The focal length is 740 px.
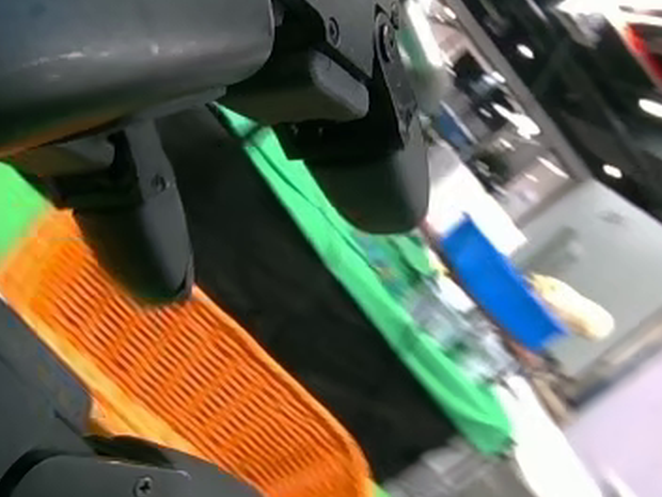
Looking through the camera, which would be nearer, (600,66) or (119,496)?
(119,496)

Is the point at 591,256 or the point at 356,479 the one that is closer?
the point at 356,479

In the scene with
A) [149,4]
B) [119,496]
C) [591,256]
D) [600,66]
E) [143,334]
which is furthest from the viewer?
[600,66]

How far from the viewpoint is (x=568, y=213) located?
178.3 cm

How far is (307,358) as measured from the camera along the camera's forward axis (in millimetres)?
1127

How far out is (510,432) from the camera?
1.177 metres

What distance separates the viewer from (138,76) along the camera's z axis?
0.086 m

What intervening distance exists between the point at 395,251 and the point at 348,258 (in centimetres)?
31.5

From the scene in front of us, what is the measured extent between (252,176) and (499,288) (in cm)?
46.2

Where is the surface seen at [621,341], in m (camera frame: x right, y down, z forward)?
(0.560, 0.181, 1.444)

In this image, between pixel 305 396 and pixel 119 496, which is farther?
pixel 305 396

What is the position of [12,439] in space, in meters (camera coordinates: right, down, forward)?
(-0.047, 0.028, 0.104)

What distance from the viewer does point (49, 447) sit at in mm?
110

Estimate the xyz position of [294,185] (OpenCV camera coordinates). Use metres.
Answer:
(-0.055, -0.091, 1.073)

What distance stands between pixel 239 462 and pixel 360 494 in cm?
9.5

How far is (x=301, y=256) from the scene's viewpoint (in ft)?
3.482

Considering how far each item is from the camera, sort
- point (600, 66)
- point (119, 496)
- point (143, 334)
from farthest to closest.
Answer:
1. point (600, 66)
2. point (143, 334)
3. point (119, 496)

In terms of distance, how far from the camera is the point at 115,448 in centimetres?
12.3

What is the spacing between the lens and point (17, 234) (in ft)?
1.757

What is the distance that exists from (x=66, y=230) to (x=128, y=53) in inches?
15.15

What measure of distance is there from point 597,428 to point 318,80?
4.118m

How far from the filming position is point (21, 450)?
106 millimetres

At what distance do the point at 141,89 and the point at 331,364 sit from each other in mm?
1065
